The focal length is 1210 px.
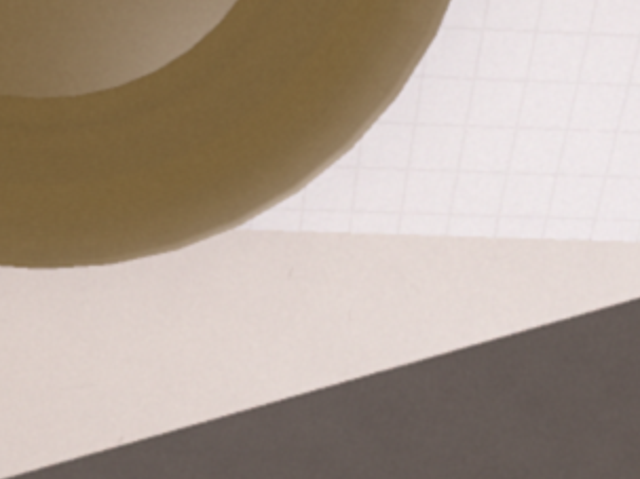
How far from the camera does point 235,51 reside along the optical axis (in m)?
0.34

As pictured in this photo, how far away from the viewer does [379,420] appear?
1.30 m

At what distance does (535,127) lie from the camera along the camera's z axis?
370 mm

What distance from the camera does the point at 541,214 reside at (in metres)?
0.39

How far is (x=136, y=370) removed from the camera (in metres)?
0.41

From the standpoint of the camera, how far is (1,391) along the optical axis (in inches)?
15.94
